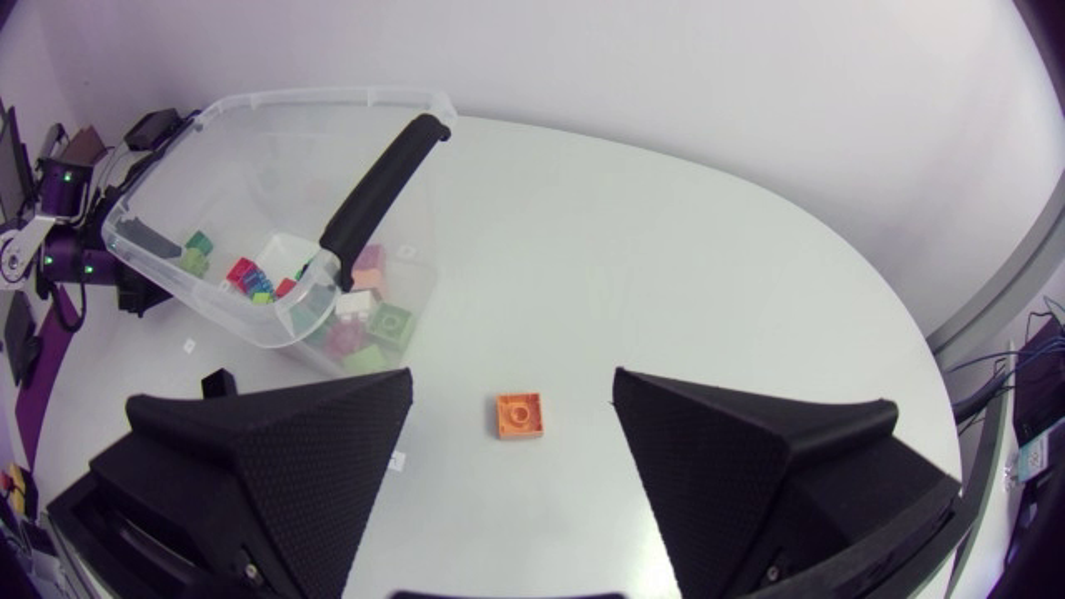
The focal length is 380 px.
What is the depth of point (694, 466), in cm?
6.5
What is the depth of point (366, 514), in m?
0.073
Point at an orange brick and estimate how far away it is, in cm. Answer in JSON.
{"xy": [520, 415], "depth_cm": 27.3}
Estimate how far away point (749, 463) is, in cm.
4.9
